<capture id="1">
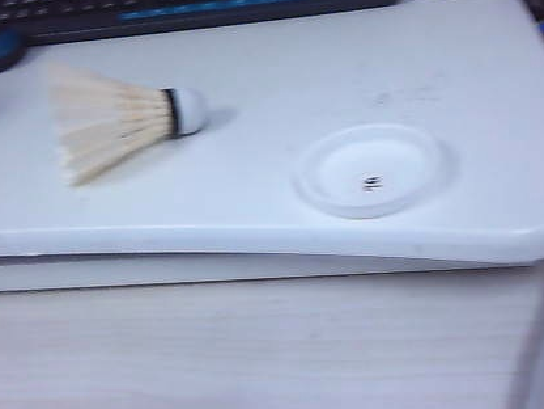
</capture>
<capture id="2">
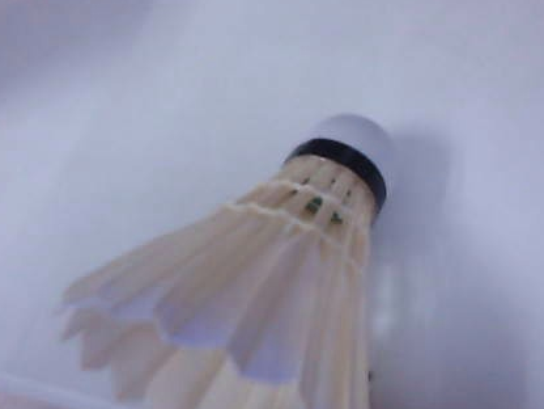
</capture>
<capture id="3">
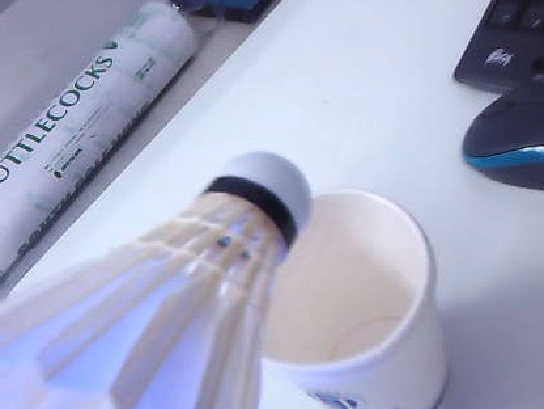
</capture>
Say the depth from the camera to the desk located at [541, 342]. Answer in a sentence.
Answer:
Along the camera's viewing axis, the desk located at [541, 342] is 246 mm out.
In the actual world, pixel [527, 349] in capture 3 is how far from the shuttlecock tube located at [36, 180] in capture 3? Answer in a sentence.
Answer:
The distance from pixel [527, 349] in capture 3 to the shuttlecock tube located at [36, 180] in capture 3 is 405 mm.
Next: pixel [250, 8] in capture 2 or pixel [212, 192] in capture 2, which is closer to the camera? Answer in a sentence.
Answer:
Of pixel [212, 192] in capture 2 and pixel [250, 8] in capture 2, the one nearer the lens is pixel [212, 192] in capture 2.
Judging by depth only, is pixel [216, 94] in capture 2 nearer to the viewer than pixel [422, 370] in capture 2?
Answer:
no
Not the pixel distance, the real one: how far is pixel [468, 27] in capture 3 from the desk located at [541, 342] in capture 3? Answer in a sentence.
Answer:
The distance from pixel [468, 27] in capture 3 to the desk located at [541, 342] in capture 3 is 244 mm.
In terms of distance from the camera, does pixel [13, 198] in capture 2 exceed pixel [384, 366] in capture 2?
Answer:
yes
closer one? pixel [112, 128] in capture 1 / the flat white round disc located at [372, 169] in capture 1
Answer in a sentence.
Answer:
The nearer to the camera, of pixel [112, 128] in capture 1 and the flat white round disc located at [372, 169] in capture 1, is the flat white round disc located at [372, 169] in capture 1.
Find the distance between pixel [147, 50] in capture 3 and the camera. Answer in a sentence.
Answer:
Pixel [147, 50] in capture 3 appears at a camera distance of 565 mm.
